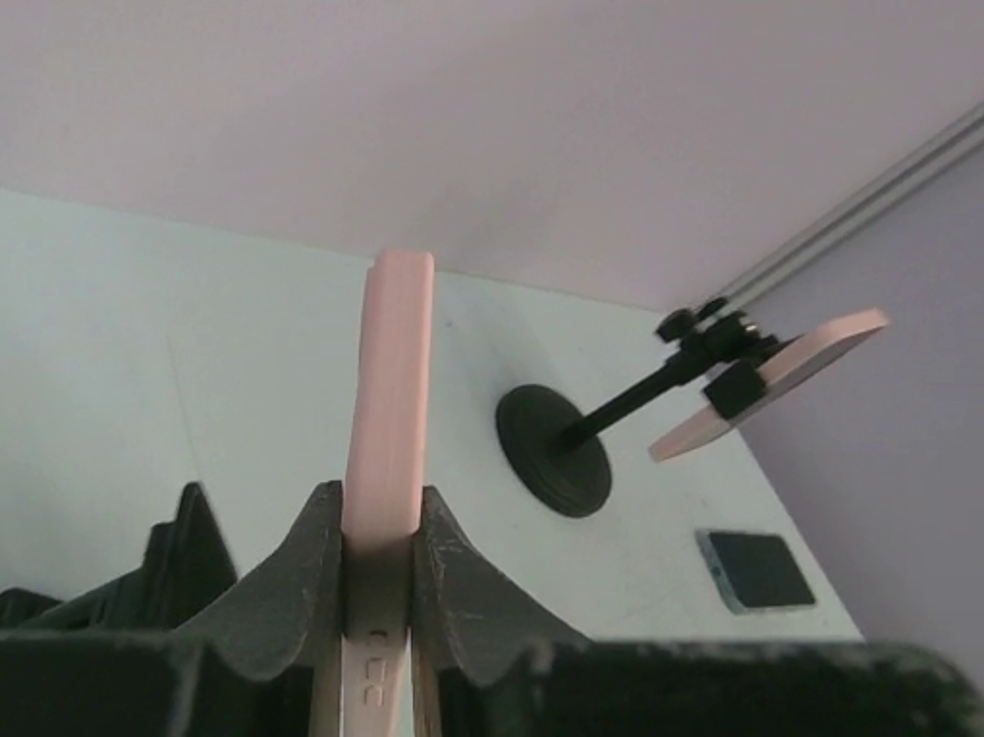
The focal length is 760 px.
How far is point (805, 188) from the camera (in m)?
0.747
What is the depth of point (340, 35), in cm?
39.5
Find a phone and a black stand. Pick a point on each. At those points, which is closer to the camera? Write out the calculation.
Phone: pixel (753, 566), depth: about 67.0 cm
Black stand: pixel (550, 444), depth: about 56.4 cm
Comparison: 56.4 < 67.0
Closer to the camera: black stand
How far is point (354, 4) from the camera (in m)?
0.381
